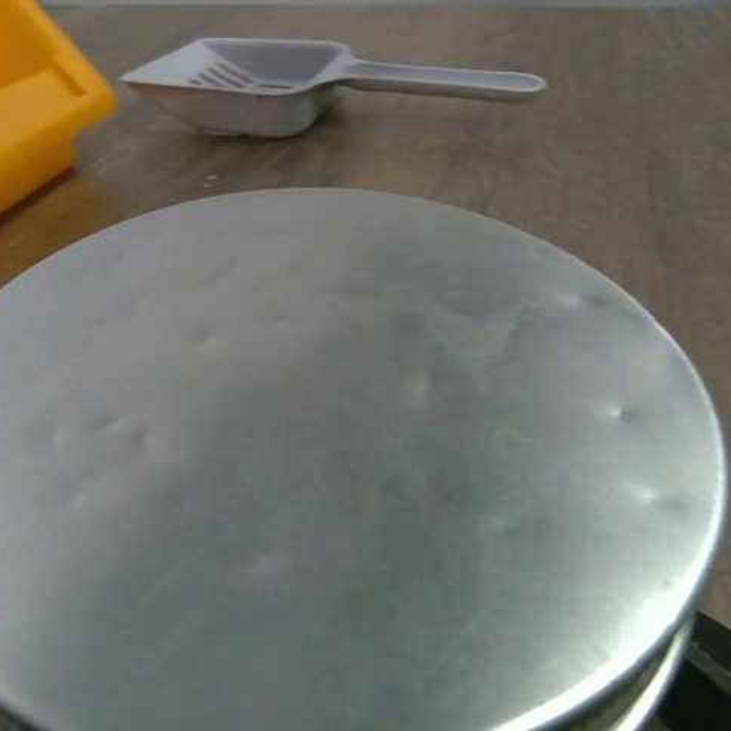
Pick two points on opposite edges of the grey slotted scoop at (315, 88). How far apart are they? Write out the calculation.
Real size ≈ 19.3 cm
Endpoints: (130, 84), (536, 94)
Size in pixels = sqrt((536 - 130)^2 + (94 - 84)^2) = 406 px
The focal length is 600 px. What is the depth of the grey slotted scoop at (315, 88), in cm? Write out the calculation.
Depth = focal length * real size / size in pixels = 600 * 19.3 / 406 = 28.5 cm
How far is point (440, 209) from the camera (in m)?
0.086
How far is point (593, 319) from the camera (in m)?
0.068
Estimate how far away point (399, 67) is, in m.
0.287
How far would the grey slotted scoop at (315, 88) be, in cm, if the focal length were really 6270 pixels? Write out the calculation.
Depth = focal length * real size / size in pixels = 6270 * 19.3 / 406 = 298.1 cm
